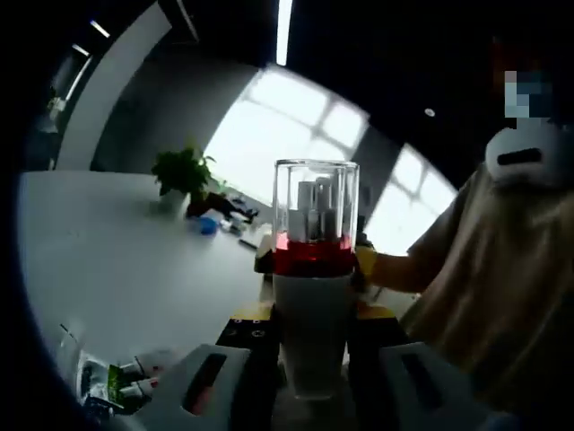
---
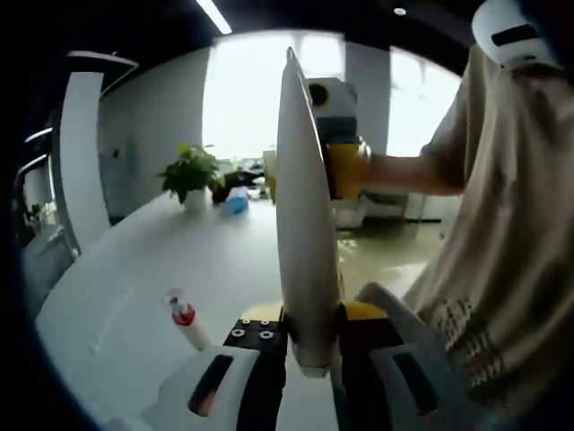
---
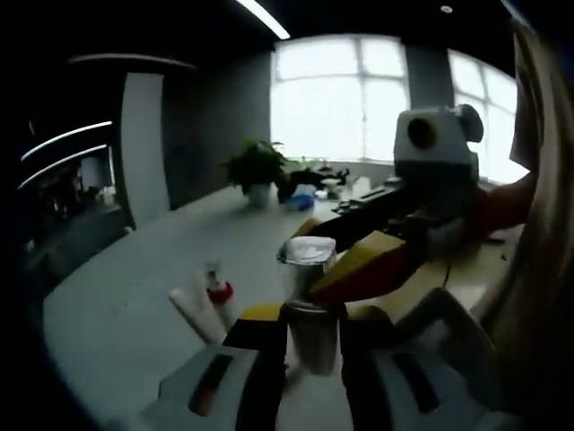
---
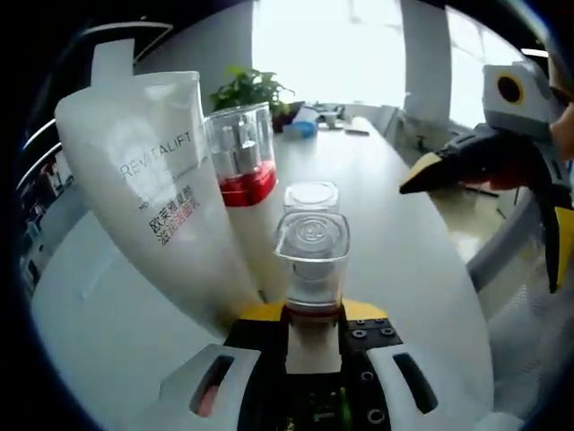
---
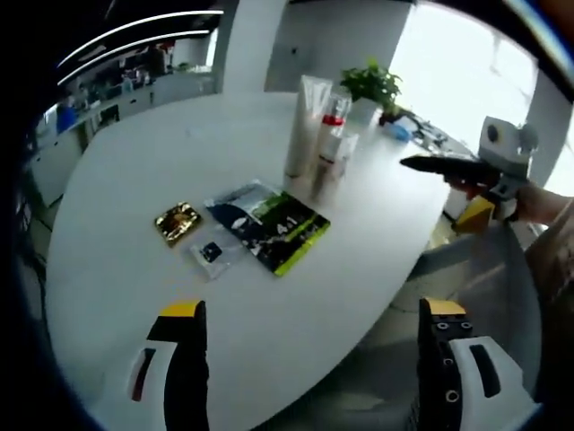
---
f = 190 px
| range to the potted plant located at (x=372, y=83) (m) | 0.74 |
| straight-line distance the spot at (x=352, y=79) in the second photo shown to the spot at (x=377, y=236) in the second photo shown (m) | 1.92 |
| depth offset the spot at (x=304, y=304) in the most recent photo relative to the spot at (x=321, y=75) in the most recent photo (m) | -2.00 |
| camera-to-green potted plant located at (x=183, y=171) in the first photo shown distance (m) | 0.76 |
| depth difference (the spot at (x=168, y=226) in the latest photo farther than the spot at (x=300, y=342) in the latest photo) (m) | 0.05 |
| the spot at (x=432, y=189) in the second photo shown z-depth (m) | 0.29 |
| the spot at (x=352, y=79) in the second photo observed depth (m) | 1.71 |
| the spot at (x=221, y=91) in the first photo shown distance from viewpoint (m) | 1.88 |
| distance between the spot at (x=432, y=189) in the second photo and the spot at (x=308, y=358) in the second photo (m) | 0.34 |
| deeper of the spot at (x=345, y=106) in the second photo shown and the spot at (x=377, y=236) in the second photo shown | spot at (x=377, y=236) in the second photo shown |
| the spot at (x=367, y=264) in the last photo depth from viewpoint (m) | 0.25 |
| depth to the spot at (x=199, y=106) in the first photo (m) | 1.86 |
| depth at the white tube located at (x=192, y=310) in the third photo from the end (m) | 0.18 |
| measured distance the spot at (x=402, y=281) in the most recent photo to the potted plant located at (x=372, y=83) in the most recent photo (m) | 0.95 |
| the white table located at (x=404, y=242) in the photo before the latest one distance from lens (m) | 0.23 |
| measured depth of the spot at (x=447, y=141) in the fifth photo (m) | 1.09 |
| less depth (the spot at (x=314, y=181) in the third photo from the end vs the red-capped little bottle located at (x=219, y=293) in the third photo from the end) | red-capped little bottle located at (x=219, y=293) in the third photo from the end |
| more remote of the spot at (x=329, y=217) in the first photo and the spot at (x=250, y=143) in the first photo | spot at (x=250, y=143) in the first photo |
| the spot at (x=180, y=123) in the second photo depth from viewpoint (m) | 1.77 |
